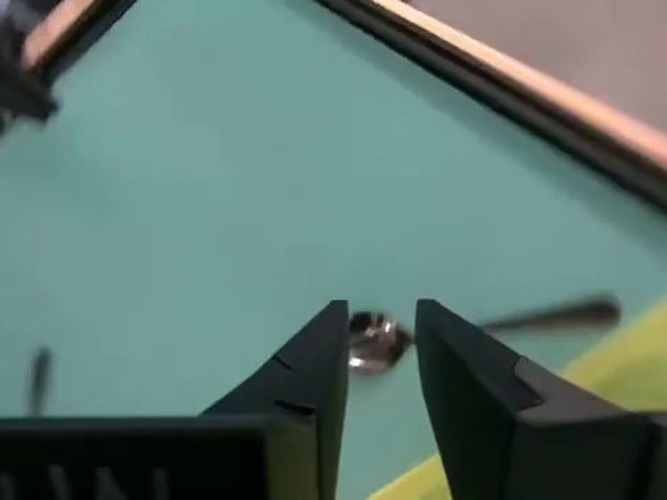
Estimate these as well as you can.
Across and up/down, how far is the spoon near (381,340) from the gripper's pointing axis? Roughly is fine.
right 1 cm and down 10 cm
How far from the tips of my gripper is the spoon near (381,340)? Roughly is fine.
18 cm
